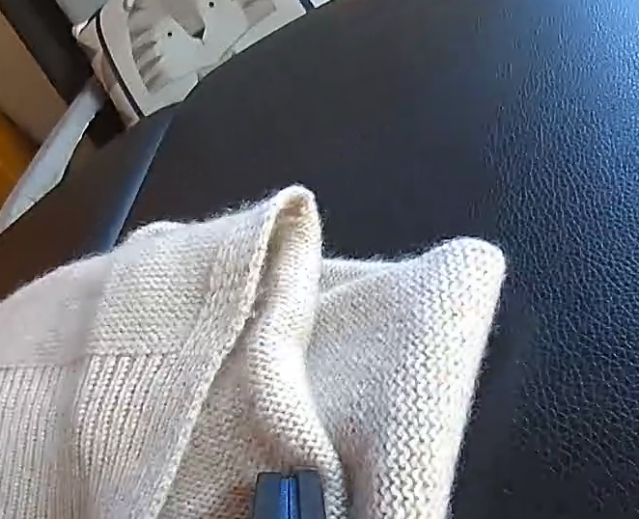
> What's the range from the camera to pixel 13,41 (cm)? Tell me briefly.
From the lens, pixel 13,41 is about 129.7 cm away.
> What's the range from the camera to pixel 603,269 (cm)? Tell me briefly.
From the lens, pixel 603,269 is about 13.4 cm away.
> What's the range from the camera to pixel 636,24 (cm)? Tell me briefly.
From the lens, pixel 636,24 is about 18.7 cm away.
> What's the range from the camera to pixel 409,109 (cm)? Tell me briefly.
From the lens, pixel 409,109 is about 23.7 cm away.
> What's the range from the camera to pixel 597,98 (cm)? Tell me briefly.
From the lens, pixel 597,98 is about 17.4 cm away.
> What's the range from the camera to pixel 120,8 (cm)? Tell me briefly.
From the lens, pixel 120,8 is about 83.7 cm away.
